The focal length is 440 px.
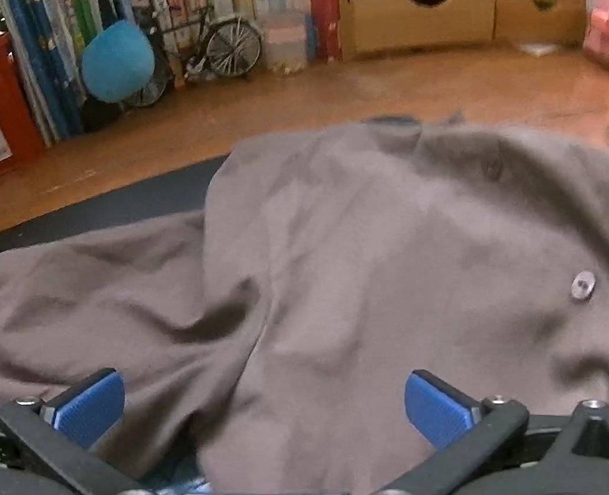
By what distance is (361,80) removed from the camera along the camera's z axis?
447 mm

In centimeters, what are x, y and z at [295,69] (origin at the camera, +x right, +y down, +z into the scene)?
(-0.7, -20.6, 47.9)

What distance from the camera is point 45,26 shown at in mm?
330

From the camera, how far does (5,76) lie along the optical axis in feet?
1.070

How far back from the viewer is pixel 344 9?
1.517 ft

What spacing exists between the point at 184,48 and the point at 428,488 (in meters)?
0.476

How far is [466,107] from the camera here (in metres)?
0.391

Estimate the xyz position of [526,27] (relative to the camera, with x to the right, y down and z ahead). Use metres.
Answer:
(0.349, -0.343, 0.555)

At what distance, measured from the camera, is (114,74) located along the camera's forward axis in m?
0.367

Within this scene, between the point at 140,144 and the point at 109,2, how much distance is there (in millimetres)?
163

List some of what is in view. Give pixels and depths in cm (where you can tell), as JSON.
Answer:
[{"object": "model bicycle", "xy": [218, 53], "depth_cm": 44.4}, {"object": "blue ball", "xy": [116, 62], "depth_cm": 36.3}, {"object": "dark mat", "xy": [124, 194], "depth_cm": 30.6}, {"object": "brown button-up shirt", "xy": [382, 270]}]

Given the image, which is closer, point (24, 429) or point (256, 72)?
point (24, 429)

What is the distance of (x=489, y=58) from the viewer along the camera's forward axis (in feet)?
1.669

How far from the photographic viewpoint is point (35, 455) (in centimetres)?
6.5

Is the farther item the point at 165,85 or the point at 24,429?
the point at 165,85

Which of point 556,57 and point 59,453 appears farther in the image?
point 556,57

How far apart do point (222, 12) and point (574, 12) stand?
23.09 inches

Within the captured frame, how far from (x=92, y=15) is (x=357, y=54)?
30.7 cm
